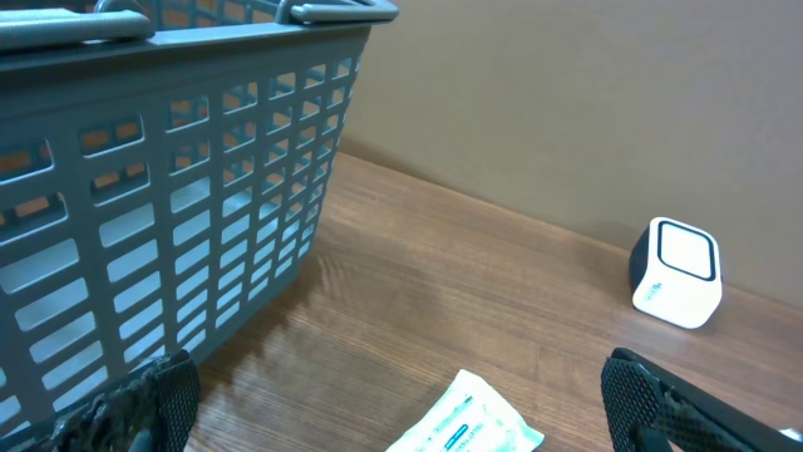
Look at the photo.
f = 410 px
### To get the tool pointing straight at the basket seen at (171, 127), which way do I go and by how much (millimetres)? No need to be exact.
left 109 millimetres / up 30 millimetres

### Is the basket still farther away than 80 millimetres along the line the tool tip is pointing?
yes

